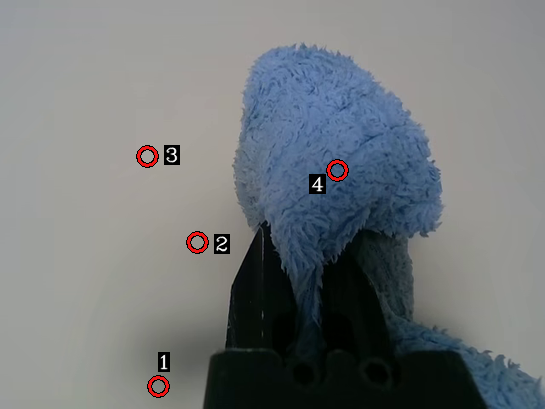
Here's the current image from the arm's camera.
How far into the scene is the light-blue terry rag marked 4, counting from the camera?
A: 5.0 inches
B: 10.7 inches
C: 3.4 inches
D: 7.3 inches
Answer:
C
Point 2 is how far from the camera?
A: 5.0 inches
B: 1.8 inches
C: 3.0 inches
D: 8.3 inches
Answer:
A
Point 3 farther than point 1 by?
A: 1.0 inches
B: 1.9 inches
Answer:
A
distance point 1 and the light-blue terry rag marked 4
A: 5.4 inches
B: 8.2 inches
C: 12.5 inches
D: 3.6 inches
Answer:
D
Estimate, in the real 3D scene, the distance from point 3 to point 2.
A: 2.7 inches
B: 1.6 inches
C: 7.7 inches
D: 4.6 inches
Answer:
B
